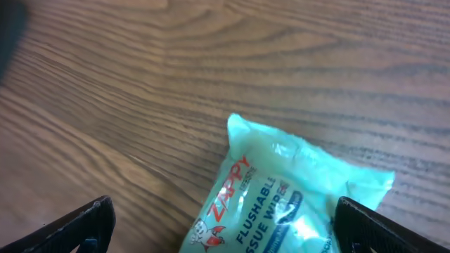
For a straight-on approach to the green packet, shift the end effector 2.8 cm to the right and 0.5 cm up.
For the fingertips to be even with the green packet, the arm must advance 1.2 cm.
